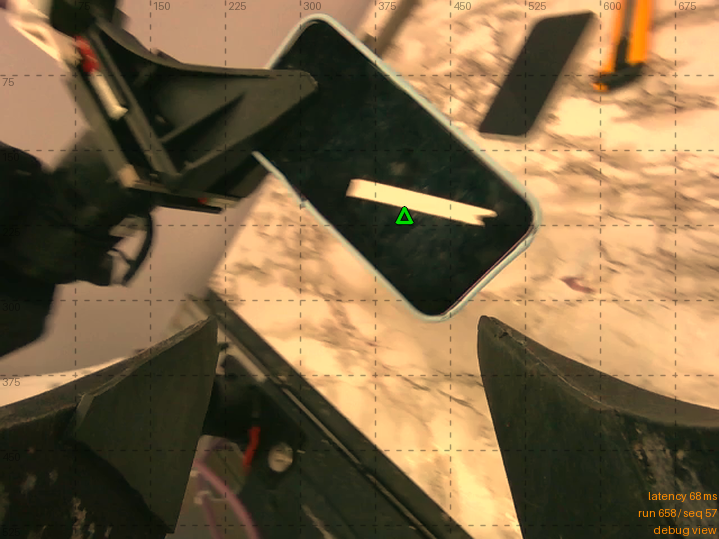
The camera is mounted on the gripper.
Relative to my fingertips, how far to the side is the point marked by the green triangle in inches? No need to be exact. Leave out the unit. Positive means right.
+1
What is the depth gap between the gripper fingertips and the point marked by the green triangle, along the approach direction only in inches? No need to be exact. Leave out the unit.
3
